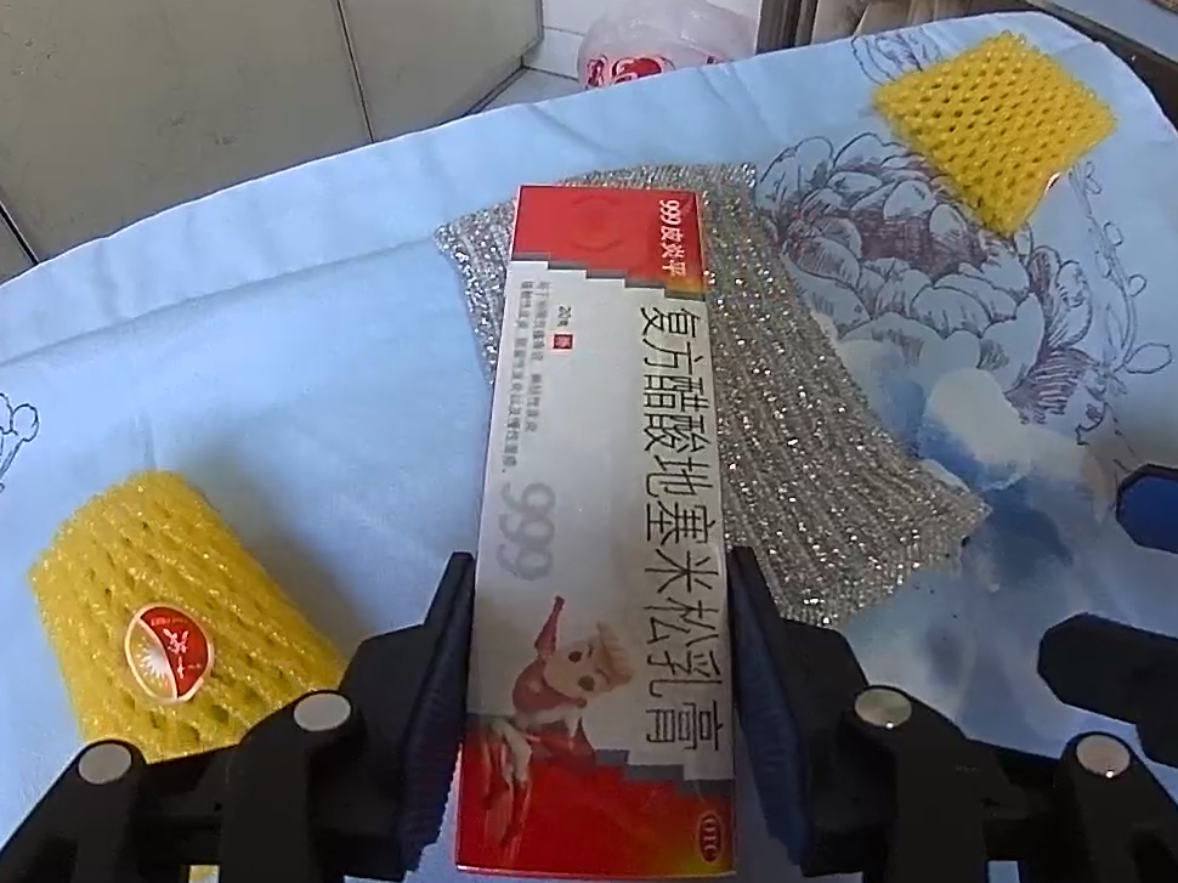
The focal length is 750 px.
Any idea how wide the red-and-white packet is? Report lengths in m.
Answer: 0.038 m
